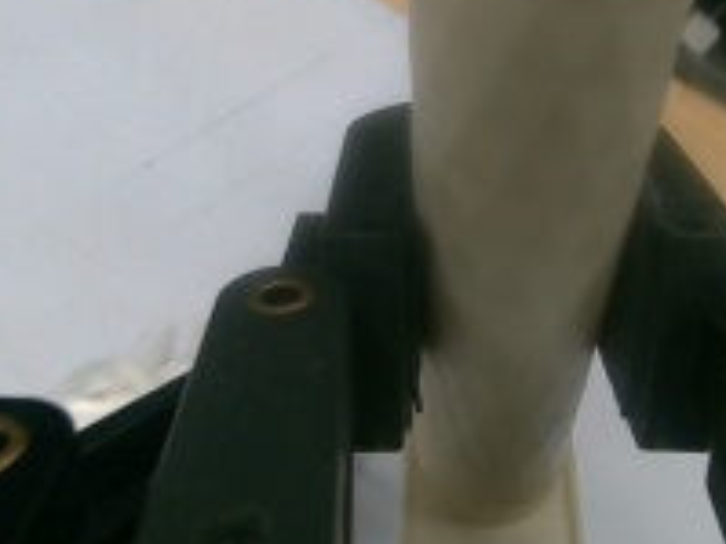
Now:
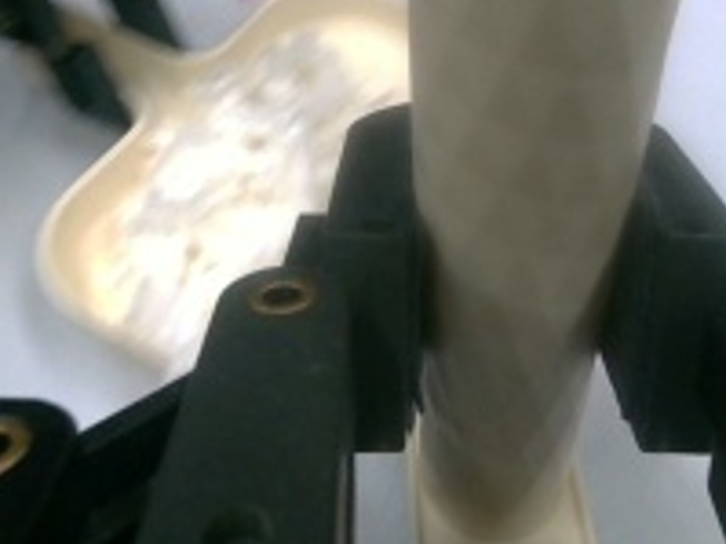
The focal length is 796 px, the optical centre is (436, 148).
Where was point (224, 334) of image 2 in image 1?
on the gripper
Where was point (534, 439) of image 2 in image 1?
on the gripper
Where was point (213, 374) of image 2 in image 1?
on the gripper
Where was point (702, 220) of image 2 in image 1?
on the gripper
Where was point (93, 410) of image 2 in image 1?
out of view
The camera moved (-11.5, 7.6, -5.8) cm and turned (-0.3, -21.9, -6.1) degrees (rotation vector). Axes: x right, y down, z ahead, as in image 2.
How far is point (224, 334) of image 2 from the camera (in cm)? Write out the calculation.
Match in image 1: it moves with the camera, so can't triangulate
Estimated depth ≈ 6.7 cm
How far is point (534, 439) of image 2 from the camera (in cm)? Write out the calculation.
Match in image 1: it moves with the camera, so can't triangulate
Estimated depth ≈ 9.8 cm
